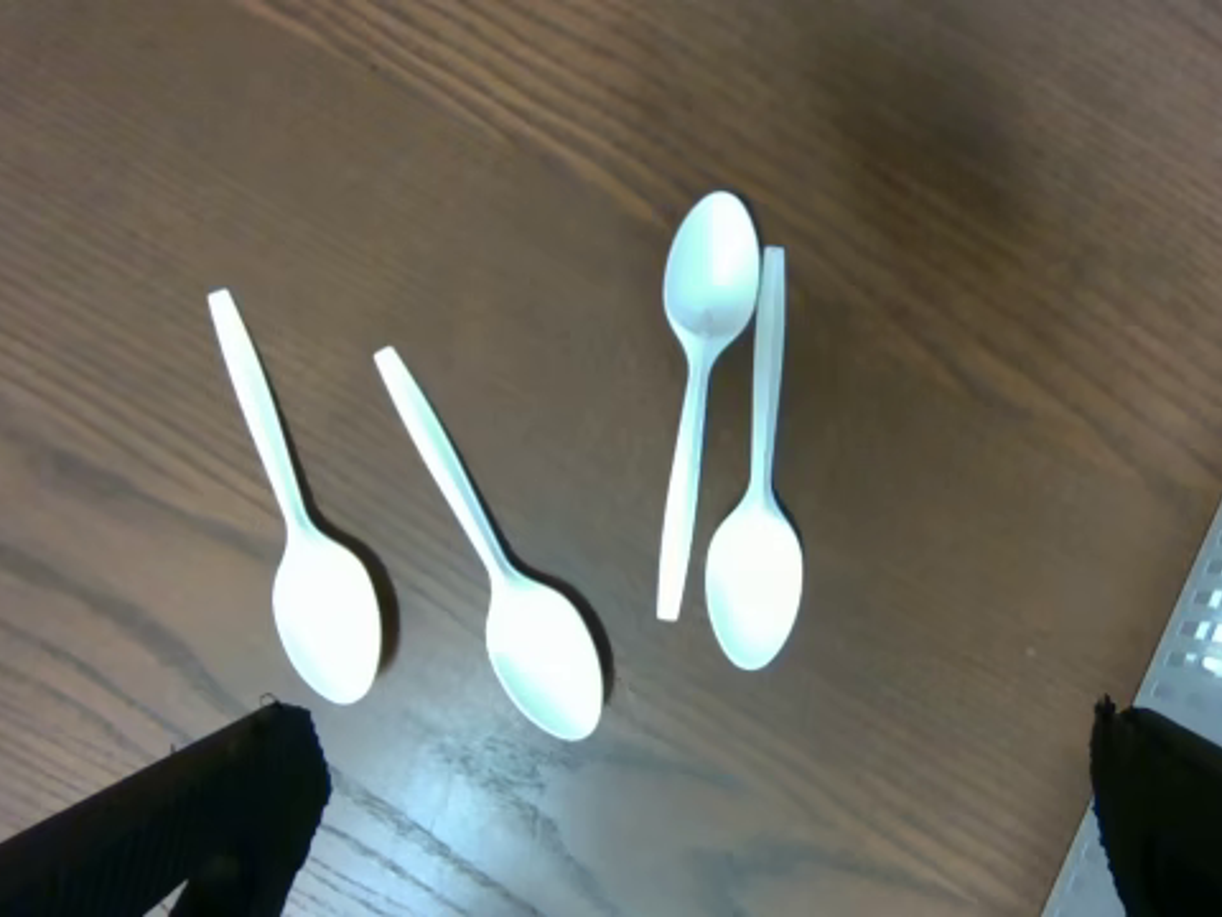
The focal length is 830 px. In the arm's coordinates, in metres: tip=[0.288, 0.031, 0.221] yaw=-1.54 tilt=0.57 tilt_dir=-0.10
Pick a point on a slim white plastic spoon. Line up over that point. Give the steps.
Slim white plastic spoon: pixel (711, 271)
Going straight down, the gripper lands at: (645, 609)
Offset right in the picture ≈ 0.023 m
Offset up in the picture ≈ 0.132 m
Picture right, in the arm's axes = (cos(yaw), sin(yaw)) = (cos(-1.54), sin(-1.54)) = (0.031, -1.000)
Picture up, in the arm's axes = (-sin(yaw), cos(yaw)) = (1.000, 0.031)
Move = offset right * picture right + offset up * picture up = 0.023 * (0.031, -1.000) + 0.132 * (1.000, 0.031) = (0.133, -0.019) m
New position = tip + move = (0.288, 0.031) + (0.133, -0.019) = (0.421, 0.012) m
Length of the move = sqrt(0.133^2 + (-0.019)^2) = 0.134 m
Already lined up (within 0.02 m)? 0.134 >= 0.02, so no
